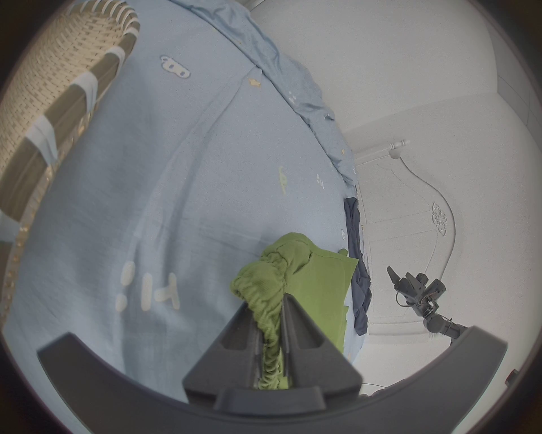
1. Depth of the spot at 367,230 from the viewer?
A. 185.3 cm
B. 130.3 cm
C. 91.7 cm
D. 64.5 cm
C.
2. What distance separates the spot at 157,138 from the camera?
A. 86.0 cm
B. 41.9 cm
C. 10.0 cm
D. 20.4 cm
C.
3. What's the camera depth reading for the spot at 235,247?
A. 7.1 cm
B. 14.5 cm
B.
4. Where along the depth axis is the spot at 271,239, counting from the camera?
A. 34.8 cm
B. 19.0 cm
B.
5. What's the distance from my viewpoint to the spot at 371,192?
A. 27.4 cm
B. 98.1 cm
C. 51.8 cm
D. 185.7 cm
B.
6. Distance of the spot at 179,119 from the lens?
A. 24.4 cm
B. 11.7 cm
B.
